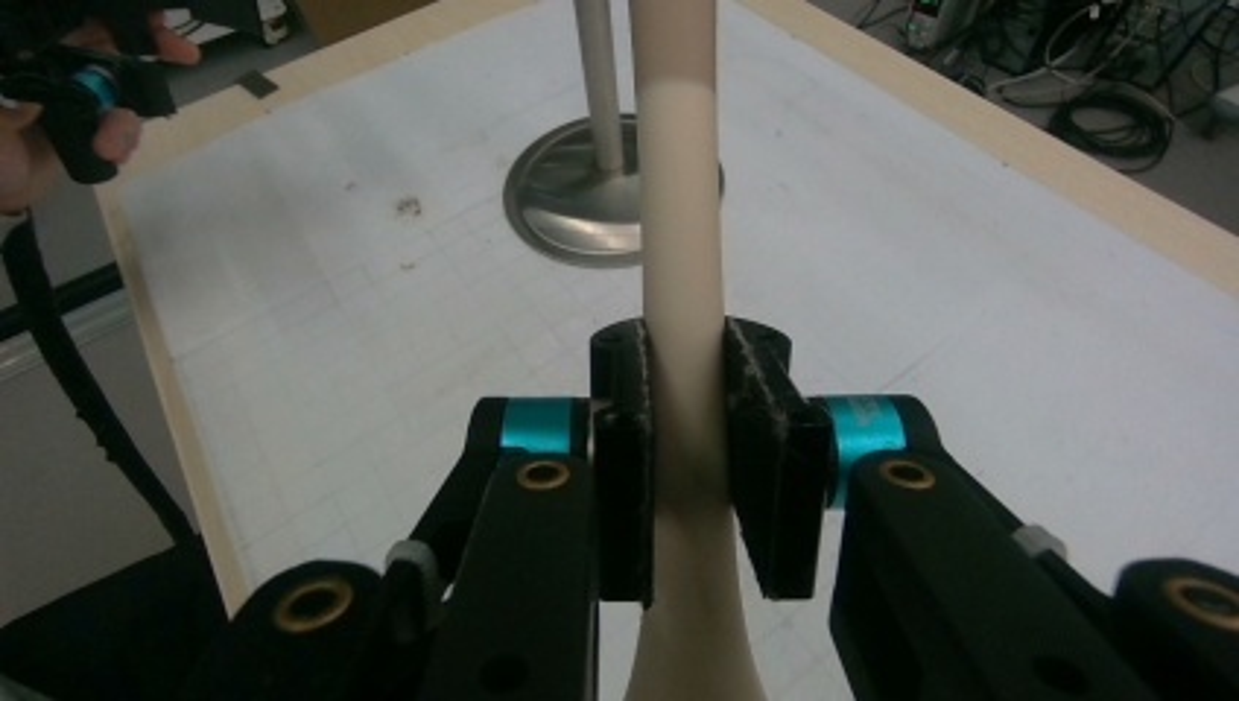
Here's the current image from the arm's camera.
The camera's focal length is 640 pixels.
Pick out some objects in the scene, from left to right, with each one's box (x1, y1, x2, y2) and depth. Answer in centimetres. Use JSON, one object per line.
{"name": "metal stand", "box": [506, 0, 640, 266], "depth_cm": 42.1}
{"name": "black cable", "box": [1046, 88, 1175, 172], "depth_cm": 137.1}
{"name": "black cable", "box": [1151, 23, 1175, 108], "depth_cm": 136.1}

